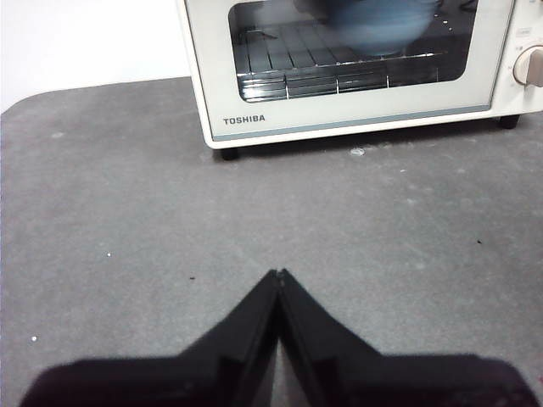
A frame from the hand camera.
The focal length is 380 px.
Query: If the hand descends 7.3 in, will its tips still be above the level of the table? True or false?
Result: False.
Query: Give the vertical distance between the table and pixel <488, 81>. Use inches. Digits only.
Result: 2.5
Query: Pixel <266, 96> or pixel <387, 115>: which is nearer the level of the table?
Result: pixel <387, 115>
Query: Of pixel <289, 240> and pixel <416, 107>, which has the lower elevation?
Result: pixel <289, 240>
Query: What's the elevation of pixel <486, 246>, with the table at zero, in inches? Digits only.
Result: 0.0
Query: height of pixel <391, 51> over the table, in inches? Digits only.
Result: 3.9
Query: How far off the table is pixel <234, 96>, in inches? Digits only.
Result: 3.0
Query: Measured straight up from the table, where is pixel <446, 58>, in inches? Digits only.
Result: 3.5
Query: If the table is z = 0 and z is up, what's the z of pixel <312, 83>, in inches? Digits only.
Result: 3.1
